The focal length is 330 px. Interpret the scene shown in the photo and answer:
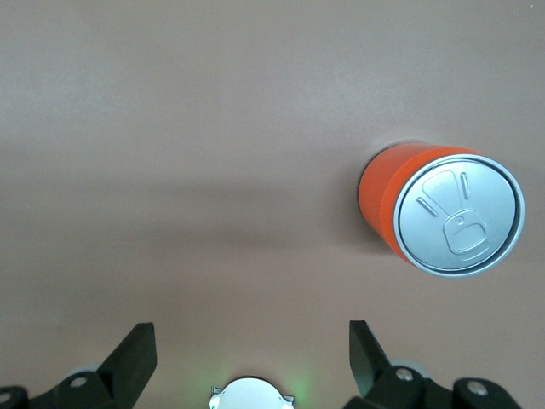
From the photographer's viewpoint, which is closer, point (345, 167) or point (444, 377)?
point (345, 167)

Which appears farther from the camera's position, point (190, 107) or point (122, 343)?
point (190, 107)

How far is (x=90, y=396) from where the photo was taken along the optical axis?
9.7cm

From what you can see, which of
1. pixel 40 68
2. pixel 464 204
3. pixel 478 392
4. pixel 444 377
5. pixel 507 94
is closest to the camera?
pixel 478 392

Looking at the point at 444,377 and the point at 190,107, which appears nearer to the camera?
the point at 190,107

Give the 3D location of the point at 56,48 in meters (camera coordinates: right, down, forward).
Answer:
(-0.405, -0.291, 0.606)

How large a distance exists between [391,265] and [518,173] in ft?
0.93

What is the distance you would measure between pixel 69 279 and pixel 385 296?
2.207ft

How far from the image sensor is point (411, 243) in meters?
0.43

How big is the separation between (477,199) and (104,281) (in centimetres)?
70.9

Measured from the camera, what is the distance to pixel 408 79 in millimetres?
579

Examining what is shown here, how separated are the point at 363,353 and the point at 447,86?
1.937ft

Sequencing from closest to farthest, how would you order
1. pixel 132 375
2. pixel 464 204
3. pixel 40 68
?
pixel 132 375 → pixel 464 204 → pixel 40 68

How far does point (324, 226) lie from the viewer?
0.65 m

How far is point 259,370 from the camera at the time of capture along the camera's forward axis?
72.6 centimetres

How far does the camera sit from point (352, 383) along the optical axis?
71.7 centimetres

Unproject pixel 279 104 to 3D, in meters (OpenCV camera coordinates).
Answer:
(0.009, -0.186, 0.603)

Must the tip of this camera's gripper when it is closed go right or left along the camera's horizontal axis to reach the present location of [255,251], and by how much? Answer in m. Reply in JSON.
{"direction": "left", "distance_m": 0.029}

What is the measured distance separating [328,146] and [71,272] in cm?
60.3

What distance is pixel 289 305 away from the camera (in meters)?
0.69

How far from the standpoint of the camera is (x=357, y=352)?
0.467 feet

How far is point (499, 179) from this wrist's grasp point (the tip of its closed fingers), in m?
0.39

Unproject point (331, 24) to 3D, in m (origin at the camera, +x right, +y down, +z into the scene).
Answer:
(0.099, -0.315, 0.568)

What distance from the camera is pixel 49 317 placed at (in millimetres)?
734

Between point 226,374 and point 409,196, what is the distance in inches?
22.53

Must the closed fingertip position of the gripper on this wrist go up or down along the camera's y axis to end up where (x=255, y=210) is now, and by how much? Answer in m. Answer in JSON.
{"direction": "up", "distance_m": 0.050}

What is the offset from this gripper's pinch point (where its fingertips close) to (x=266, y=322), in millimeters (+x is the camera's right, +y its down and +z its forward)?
(-5, 188, 535)
